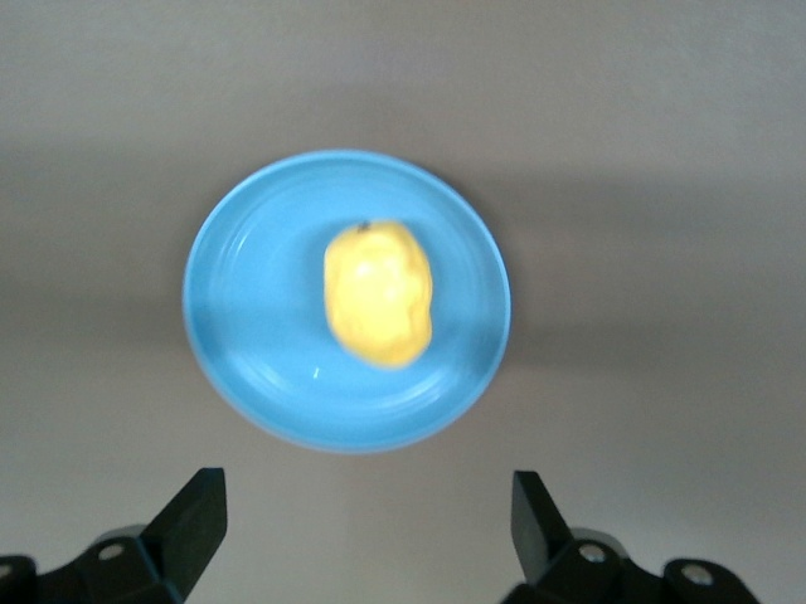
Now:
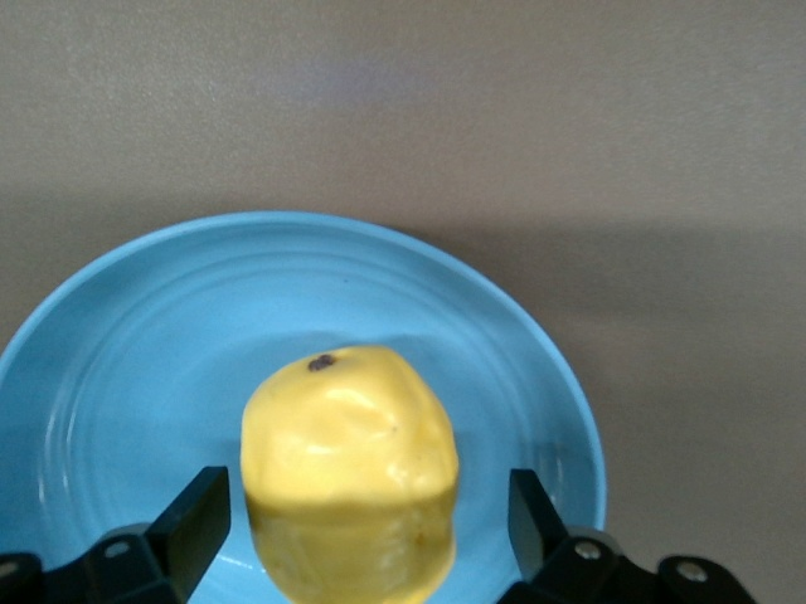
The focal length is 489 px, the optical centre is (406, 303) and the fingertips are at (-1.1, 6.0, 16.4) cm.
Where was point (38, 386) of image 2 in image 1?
[212, 245]
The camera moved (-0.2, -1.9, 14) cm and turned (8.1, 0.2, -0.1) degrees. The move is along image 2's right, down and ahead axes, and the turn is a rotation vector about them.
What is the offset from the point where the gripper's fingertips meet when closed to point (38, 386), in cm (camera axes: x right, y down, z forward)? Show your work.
Match in image 1: (212, 245)
Lens distortion: small
Corrected for the turn = (212, 245) rotated by (-8.1, -0.2, 0.1) degrees = (211, 314)
Parallax in x = 211 - 38 = 173 px
Pixels from centre = 211 - 406 = -195 px
Depth = (focal length * move right - pixels from centre * move ahead) / parallax = (489 * (-0.2) - (-195) * 14) / 173 = (-97.8 - (-2730)) / 173 = 2632.2 / 173 = 15.2 cm
Right of the camera ≈ -11.6 cm
Down from the camera ≈ 2.6 cm
From the fingertips = (right, down, depth) - fingertips = (-11.6, 2.6, 15.2) - (-1.1, 6.0, 16.4) = (-10.5, -3.4, -1.2) cm
Is that point where the fingertips would close? no
